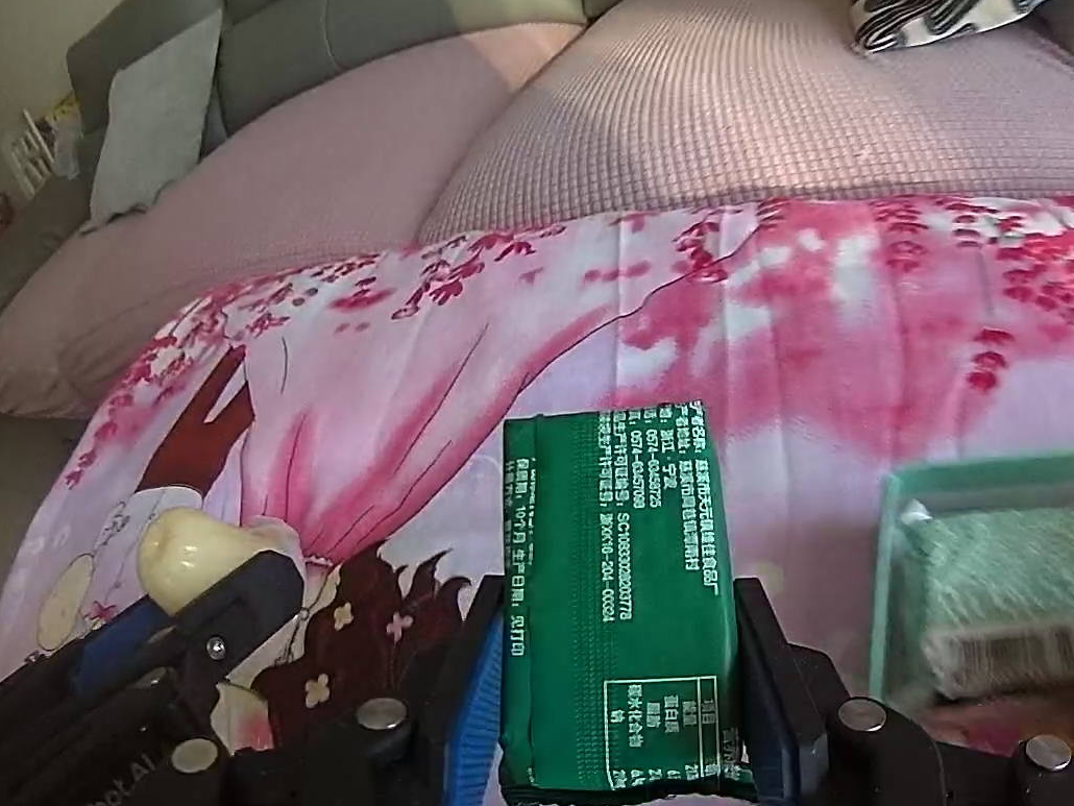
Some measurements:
For the green packet versus the pink cloth seen at [726, 87] in the camera frame, the vertical direction is down.
toward the pink cloth seen at [726, 87], the camera-relative depth direction for the green packet: farther
